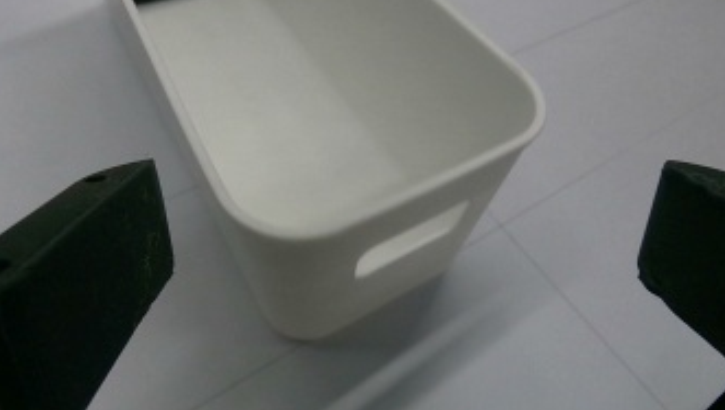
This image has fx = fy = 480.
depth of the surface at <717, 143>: 26.6 cm
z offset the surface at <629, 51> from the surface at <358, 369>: 12.4 cm
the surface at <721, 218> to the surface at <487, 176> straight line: 6.6 cm
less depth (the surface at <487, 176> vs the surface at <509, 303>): the surface at <487, 176>
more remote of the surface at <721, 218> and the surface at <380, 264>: the surface at <380, 264>
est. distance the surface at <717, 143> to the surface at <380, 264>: 23.6 cm
